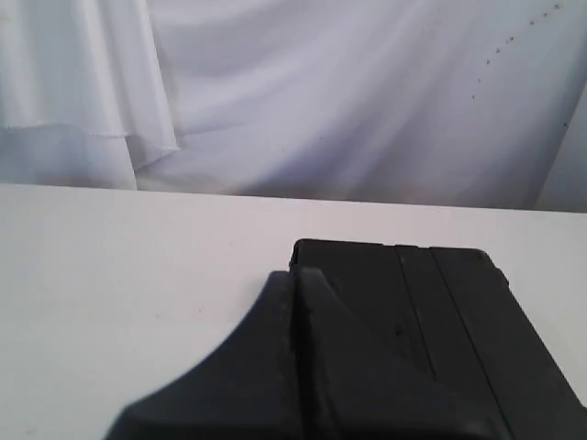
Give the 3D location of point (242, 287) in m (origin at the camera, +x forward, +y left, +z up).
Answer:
(0.520, 0.057, -0.101)

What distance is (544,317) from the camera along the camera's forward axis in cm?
48.9

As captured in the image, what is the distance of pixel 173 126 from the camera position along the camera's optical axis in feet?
2.856

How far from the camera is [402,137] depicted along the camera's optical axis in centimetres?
86.9

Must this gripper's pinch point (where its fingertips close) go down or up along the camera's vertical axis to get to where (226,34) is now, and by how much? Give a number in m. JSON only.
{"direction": "up", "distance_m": 0.315}

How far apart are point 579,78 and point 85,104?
872 millimetres

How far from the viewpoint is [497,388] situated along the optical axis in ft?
1.059

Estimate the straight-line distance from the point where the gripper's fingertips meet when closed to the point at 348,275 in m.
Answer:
0.334

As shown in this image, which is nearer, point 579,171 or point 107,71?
point 107,71

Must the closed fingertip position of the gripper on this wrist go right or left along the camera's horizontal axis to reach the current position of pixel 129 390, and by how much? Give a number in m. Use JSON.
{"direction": "left", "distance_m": 0.139}

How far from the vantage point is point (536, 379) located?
0.333 m

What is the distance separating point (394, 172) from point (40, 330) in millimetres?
665

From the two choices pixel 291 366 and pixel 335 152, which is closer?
pixel 291 366

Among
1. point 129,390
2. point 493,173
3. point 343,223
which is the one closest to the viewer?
point 129,390

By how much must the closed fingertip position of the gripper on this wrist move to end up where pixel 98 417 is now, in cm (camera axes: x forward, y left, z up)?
(24.3, 15.5, -14.1)

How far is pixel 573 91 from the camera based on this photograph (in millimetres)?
821

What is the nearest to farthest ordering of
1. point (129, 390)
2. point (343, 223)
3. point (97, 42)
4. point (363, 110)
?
point (129, 390) → point (343, 223) → point (97, 42) → point (363, 110)

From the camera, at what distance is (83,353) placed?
1.391 feet

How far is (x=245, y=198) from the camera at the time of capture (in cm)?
73.8

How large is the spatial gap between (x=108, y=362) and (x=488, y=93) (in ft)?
2.477

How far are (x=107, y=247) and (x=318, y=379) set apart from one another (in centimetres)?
57.6

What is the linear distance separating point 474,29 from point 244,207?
19.54 inches

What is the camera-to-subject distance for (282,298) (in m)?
0.098

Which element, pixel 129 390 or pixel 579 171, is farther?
pixel 579 171

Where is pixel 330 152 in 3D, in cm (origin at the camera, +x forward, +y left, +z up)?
(87.2, -7.5, 9.1)

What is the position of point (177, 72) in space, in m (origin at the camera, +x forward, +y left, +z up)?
(0.817, 0.206, 0.229)

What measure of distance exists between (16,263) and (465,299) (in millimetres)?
511
